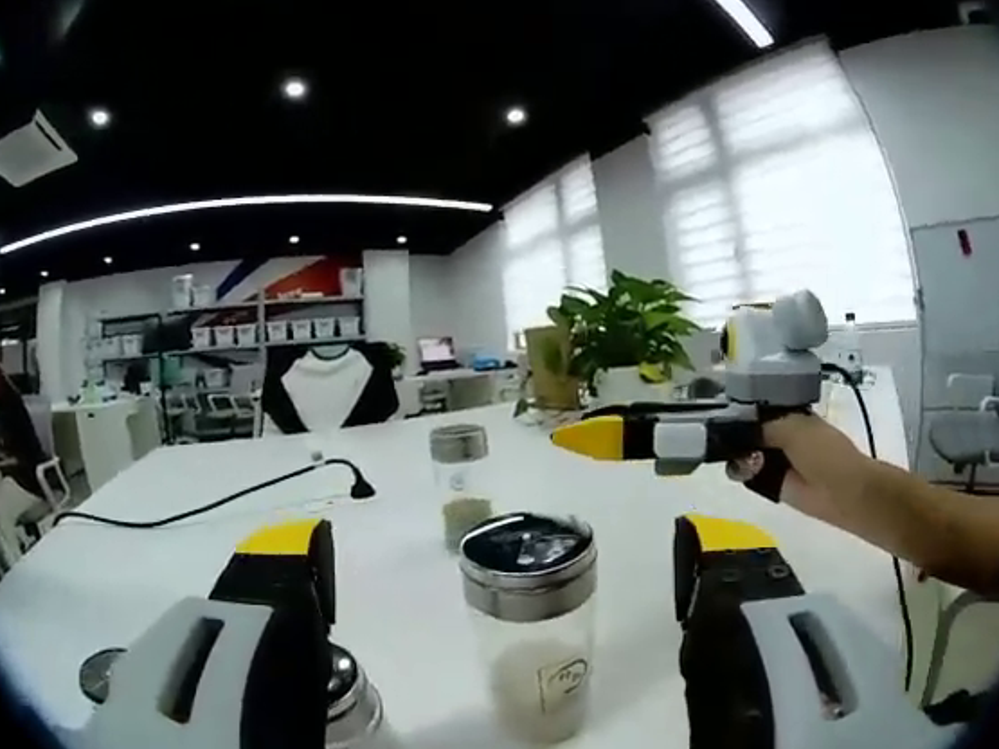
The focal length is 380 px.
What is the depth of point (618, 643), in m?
0.186
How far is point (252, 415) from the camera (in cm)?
341.1
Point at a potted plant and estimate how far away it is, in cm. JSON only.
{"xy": [625, 332], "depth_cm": 84.9}
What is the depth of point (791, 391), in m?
0.182
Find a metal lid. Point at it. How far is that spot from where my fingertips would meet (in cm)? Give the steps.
Where the fingertips would meet: pixel (499, 502), depth ≈ 12.4 cm
Metal lid: pixel (461, 442), depth ≈ 32.9 cm
Forward = object depth − fingertip depth = 32.9 − 12.4 = 20.5 cm
Right of the fingertips ≈ -3.8 cm
Down from the fingertips ≈ 2.6 cm
Distance = √(forward² + right² + down²) = √(20.5² + (-3.8)² + 2.6²) = 21.0 cm
